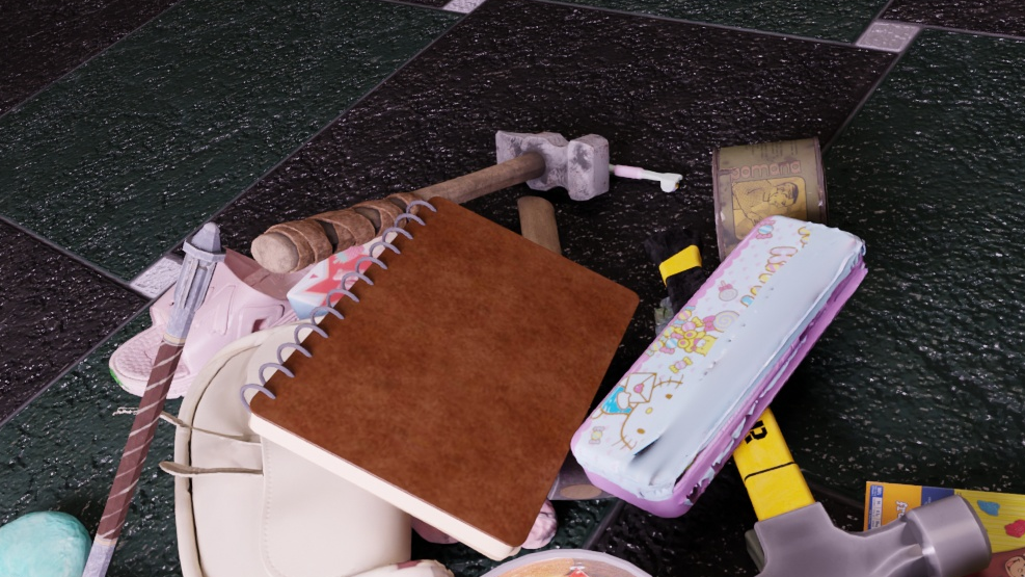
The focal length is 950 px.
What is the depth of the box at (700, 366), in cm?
54.6
